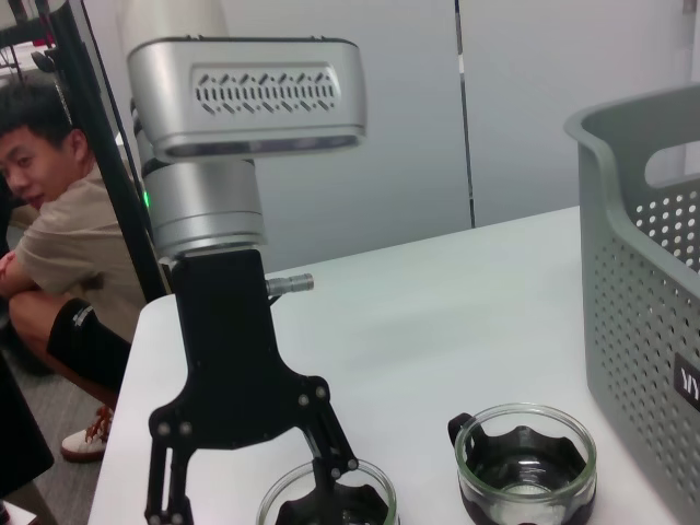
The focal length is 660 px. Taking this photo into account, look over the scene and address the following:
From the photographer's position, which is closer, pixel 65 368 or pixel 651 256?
pixel 651 256

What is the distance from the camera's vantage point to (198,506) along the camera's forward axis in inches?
17.09

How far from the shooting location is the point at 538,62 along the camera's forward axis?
2.452ft

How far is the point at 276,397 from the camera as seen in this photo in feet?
1.047

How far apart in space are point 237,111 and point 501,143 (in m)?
0.569

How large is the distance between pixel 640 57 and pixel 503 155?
180 millimetres

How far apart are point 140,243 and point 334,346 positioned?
1.940ft

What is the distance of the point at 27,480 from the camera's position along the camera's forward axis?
2.160 ft

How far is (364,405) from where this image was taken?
49.4 cm

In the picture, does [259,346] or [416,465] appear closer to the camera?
[259,346]

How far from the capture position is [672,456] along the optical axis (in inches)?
13.73

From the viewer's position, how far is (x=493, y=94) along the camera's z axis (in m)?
0.762

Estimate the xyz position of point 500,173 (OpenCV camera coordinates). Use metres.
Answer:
(0.175, -0.113, 0.808)

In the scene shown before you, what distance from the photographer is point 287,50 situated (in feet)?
0.907

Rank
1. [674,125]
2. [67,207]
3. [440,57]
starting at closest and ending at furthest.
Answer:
[674,125] < [440,57] < [67,207]

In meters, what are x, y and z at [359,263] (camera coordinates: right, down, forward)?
(0.002, -0.003, 0.699)

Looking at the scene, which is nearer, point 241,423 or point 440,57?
point 241,423

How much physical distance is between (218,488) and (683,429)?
11.28 inches

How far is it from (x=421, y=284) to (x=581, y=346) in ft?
0.559

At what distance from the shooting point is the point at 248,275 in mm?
313

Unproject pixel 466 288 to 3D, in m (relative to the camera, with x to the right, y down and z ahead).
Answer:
(0.102, 0.021, 0.617)

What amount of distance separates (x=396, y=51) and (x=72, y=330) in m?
0.971

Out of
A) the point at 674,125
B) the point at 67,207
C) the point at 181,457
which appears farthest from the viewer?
the point at 67,207
